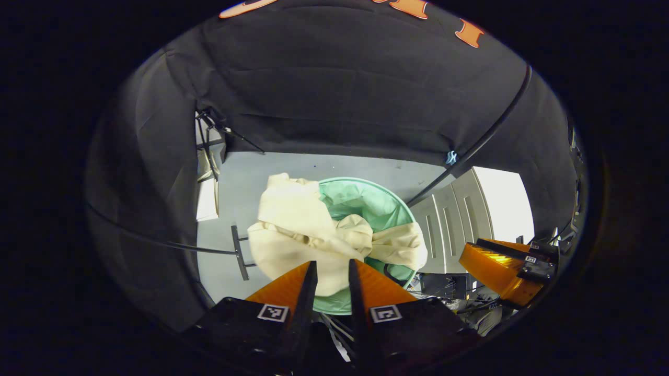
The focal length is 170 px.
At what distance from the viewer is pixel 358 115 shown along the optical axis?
72.9cm

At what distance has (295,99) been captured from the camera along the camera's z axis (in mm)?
636

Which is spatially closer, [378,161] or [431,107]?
[431,107]

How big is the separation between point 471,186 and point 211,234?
1.117 metres

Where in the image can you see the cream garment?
(308, 229)

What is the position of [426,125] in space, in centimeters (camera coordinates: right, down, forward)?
(50.2, -39.0, 74.8)

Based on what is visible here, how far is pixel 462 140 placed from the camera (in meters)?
0.806

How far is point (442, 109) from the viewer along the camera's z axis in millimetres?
619

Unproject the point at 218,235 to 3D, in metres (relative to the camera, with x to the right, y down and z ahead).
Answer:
(-0.554, 0.253, 0.635)

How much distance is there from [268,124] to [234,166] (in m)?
0.352

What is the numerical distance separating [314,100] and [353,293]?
770 millimetres

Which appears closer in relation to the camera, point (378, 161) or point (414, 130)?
point (414, 130)

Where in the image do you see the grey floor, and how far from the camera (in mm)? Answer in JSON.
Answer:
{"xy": [251, 183], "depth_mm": 817}

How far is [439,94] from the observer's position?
1.764 ft

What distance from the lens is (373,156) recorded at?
1026mm

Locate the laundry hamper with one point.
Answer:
(389, 201)

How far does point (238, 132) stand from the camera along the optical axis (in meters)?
0.783

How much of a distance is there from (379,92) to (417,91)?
0.588 feet

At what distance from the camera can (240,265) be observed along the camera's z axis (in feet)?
1.903

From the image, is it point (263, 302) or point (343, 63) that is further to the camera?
point (343, 63)
